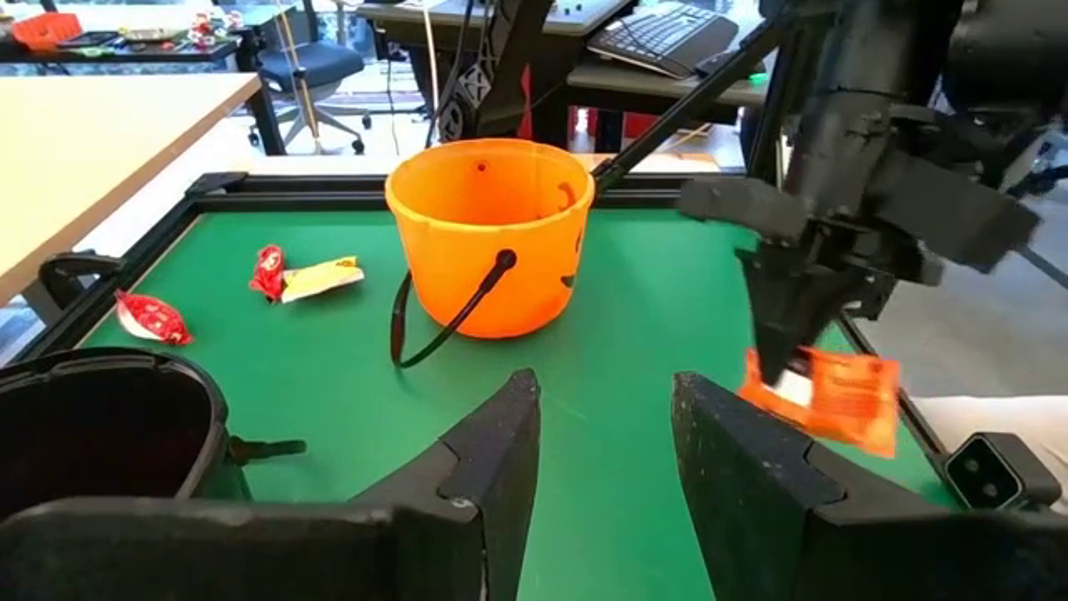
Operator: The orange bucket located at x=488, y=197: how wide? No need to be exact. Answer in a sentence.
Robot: I'd say 15 cm.
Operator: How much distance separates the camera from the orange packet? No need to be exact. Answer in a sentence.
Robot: That's 29 cm.
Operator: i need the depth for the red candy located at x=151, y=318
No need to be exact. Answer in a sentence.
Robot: I'd estimate 49 cm.
